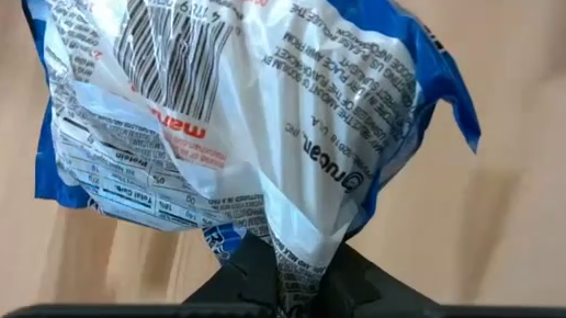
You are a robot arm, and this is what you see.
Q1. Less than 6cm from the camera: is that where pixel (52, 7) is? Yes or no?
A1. no

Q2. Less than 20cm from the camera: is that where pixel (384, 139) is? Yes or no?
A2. yes

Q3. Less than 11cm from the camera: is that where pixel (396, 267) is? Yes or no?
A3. no

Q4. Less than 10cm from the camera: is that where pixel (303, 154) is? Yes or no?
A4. yes

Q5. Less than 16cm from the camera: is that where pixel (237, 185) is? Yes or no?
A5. yes

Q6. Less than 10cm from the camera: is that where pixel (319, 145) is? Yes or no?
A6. yes

